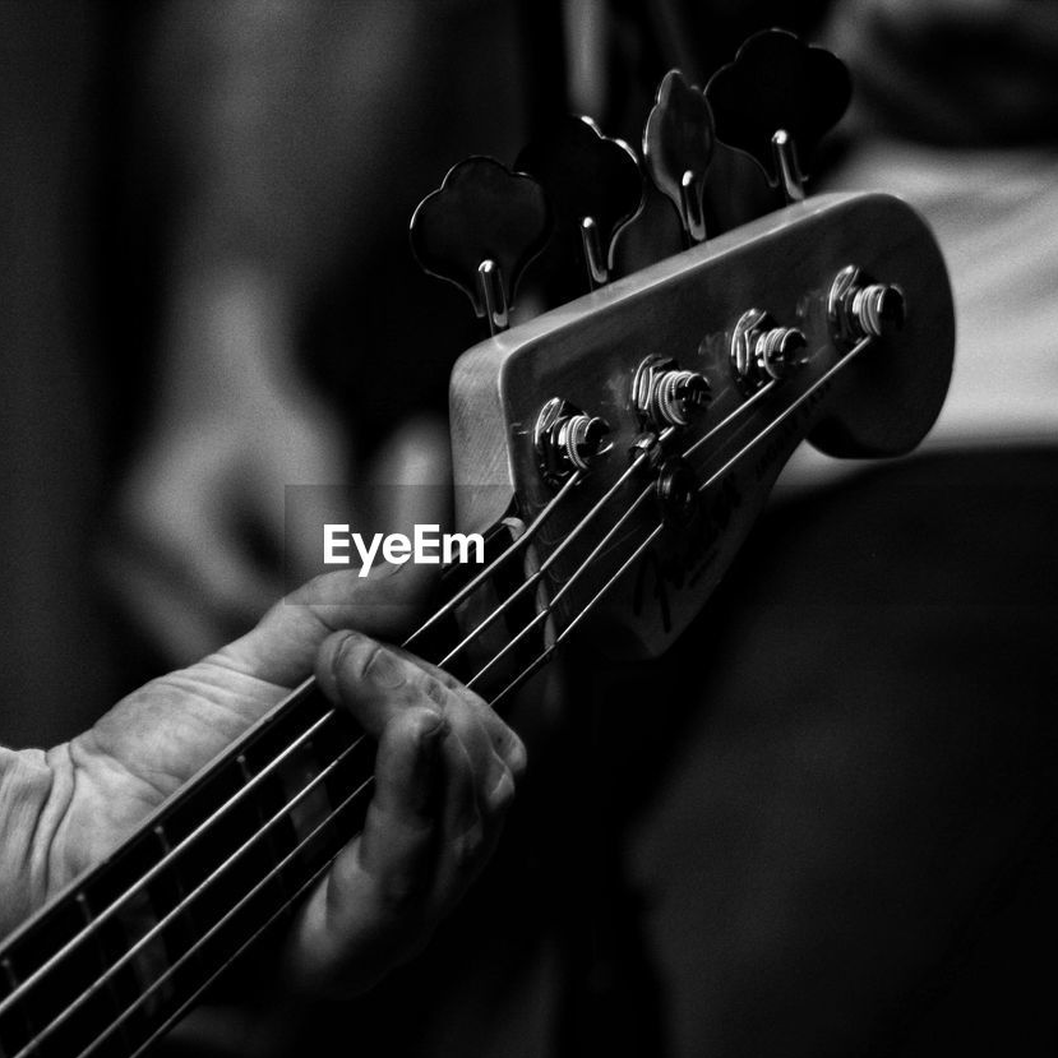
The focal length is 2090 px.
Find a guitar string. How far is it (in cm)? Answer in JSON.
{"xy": [324, 720], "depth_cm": 48.3}
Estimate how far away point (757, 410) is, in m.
0.550
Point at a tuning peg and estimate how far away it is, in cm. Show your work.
Location: (481, 232)
Edge pixels: (483, 156), (490, 331)
Size in pixels = √((490 − 483)² + (331 − 156)²) = 175 px
Physical size ≈ 4.2 cm
Depth = focal length × physical size ÷ size in pixels = 2090 × 4.2 ÷ 175 = 50.2 cm
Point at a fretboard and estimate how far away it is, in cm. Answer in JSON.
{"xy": [163, 909], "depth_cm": 46.2}
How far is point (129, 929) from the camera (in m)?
0.457
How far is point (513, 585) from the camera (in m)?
0.503
